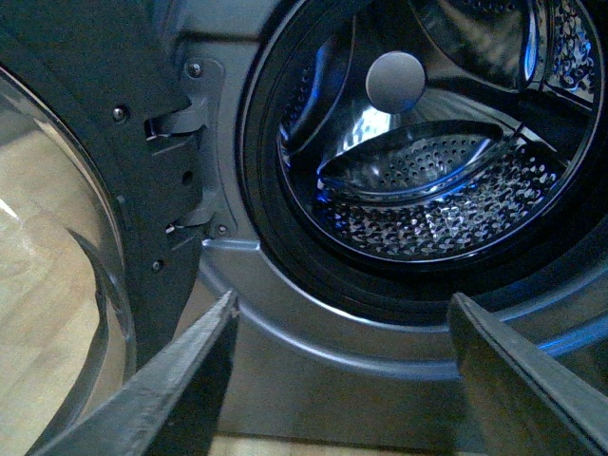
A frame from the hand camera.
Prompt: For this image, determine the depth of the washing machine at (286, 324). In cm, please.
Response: Around 42.1 centimeters.

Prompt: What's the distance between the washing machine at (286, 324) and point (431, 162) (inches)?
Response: Straight line: 20.5 inches.

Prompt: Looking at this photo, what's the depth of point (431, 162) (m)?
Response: Close to 0.781 meters.

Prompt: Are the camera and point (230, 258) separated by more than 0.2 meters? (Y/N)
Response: Y.

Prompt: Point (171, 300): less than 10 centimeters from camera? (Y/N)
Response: N.

